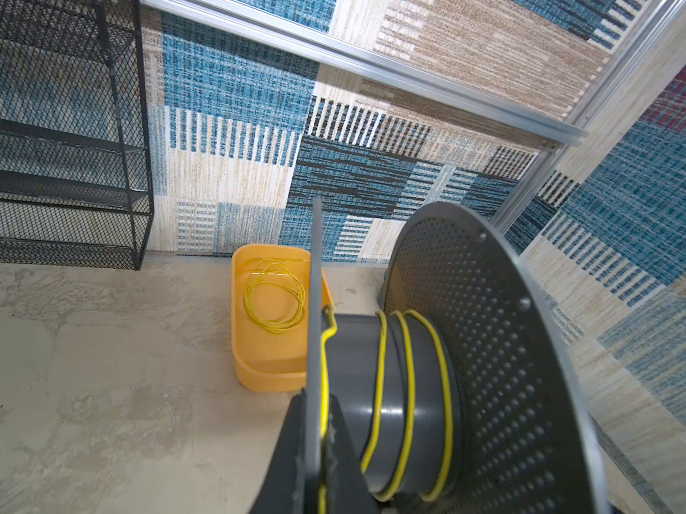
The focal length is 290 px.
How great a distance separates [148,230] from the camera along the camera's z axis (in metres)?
0.43

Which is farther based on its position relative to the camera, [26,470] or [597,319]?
[597,319]

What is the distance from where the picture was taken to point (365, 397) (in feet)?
0.38

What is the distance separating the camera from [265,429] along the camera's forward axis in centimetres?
37.5

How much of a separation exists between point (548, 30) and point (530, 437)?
651 mm

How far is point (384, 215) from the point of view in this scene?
0.67 m

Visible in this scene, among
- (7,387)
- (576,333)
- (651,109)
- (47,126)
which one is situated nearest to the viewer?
(7,387)

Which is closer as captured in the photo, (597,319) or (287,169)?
(287,169)

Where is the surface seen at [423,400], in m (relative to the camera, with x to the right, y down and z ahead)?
(0.032, 0.055, 0.122)

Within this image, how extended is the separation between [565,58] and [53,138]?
85.2 centimetres

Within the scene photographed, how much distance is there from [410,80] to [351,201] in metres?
0.24

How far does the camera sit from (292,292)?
1.813 ft

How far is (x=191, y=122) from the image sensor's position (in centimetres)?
42.0

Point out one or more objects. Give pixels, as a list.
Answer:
- yellow bin (265,364)

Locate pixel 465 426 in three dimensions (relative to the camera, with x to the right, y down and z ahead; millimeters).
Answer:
(47, 62, 120)

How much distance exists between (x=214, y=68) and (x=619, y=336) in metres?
0.82

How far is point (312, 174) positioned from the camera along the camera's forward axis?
54.6cm

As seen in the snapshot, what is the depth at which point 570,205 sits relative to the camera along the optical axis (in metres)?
0.67
